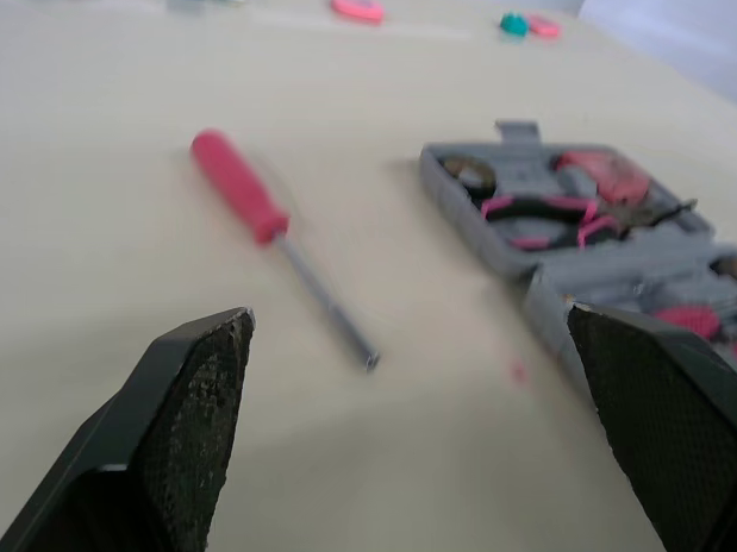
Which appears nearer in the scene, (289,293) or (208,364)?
(208,364)

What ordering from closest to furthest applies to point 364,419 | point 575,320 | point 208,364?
point 208,364 → point 575,320 → point 364,419

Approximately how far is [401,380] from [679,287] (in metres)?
0.185

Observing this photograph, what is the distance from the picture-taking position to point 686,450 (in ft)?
0.215

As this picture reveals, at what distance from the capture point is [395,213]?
25.7cm

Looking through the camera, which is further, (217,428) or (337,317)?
(337,317)

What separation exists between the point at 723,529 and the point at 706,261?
0.286 m

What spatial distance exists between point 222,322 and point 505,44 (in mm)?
636

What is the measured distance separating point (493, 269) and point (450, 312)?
0.144 ft

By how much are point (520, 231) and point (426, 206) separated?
5.6 centimetres

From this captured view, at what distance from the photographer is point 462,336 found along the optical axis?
0.207m

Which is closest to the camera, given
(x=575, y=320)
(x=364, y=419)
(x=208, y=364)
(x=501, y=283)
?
(x=208, y=364)

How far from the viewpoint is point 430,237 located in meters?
0.249

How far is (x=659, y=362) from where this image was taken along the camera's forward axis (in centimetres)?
7.2

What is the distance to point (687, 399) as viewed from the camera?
0.065 m

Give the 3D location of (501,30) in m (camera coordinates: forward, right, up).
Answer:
(0.651, 0.188, 0.347)

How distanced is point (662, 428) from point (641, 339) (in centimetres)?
1.4

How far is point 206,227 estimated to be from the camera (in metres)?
0.217

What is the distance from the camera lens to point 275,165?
265 millimetres

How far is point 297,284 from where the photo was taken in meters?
0.206

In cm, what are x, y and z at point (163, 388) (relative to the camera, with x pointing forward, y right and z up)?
(6.3, -2.8, -1.5)

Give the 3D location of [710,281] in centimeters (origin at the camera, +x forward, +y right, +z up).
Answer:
(27.5, 20.4, -0.3)

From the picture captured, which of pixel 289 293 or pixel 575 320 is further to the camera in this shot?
pixel 289 293
